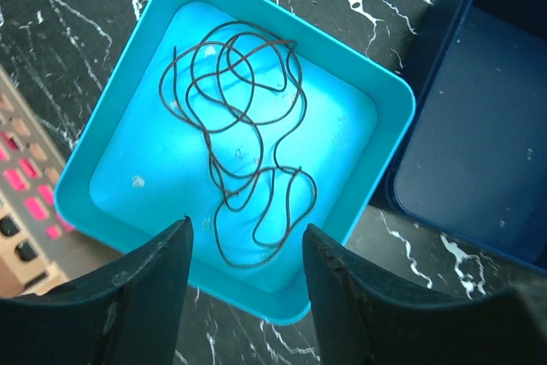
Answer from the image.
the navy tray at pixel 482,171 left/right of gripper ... right
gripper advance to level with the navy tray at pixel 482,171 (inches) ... 4
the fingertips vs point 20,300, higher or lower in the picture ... higher
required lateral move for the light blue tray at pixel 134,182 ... left
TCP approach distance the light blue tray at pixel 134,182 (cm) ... 9
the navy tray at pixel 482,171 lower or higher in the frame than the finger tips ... higher
